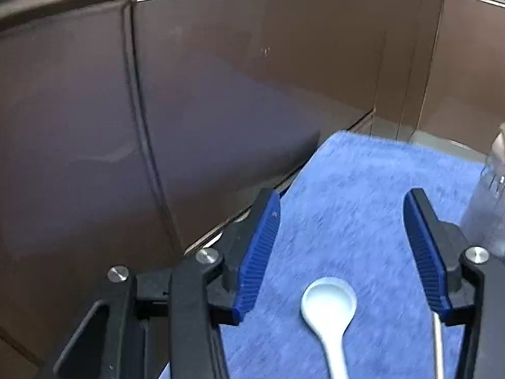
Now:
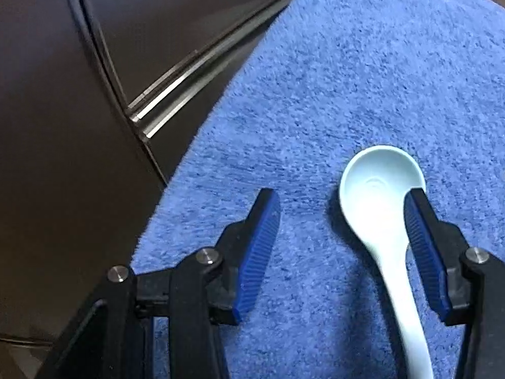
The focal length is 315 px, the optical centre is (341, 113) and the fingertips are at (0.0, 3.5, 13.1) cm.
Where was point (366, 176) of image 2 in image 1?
[321, 295]
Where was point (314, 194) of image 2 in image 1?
[291, 306]
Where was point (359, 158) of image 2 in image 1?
[314, 286]
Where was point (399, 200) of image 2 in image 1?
[341, 311]
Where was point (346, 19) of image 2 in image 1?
[324, 199]
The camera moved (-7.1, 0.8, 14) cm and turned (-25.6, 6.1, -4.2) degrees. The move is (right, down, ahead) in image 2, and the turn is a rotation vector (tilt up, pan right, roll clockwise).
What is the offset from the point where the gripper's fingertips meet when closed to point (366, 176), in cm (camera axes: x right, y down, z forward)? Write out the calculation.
Match in image 1: (321, 295)
Lens distortion: too large to triangulate
Depth ≈ 16.1 cm
Right of the camera = (x - centre x) · depth / focal length = (366 - 341) · 16.1 / 315 = 1.3 cm
Down from the camera = (y - centre y) · depth / focal length = (176 - 113) · 16.1 / 315 = 3.2 cm
Offset = (right, down, depth) - fingertips = (1.3, 3.2, 16.1) - (0.0, 3.5, 13.1) = (1.3, -0.3, 3.0) cm
Would closing now pinch that exact spot? no
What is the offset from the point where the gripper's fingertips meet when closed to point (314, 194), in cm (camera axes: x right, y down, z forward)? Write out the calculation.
Match in image 1: (291, 306)
Lens distortion: too large to triangulate
Depth ≈ 16.1 cm
Right of the camera ≈ -1.4 cm
Down from the camera ≈ 4.3 cm
Offset = (right, down, depth) - fingertips = (-1.4, 4.3, 16.1) - (0.0, 3.5, 13.1) = (-1.4, 0.8, 3.0) cm
Would closing now pinch that exact spot? no
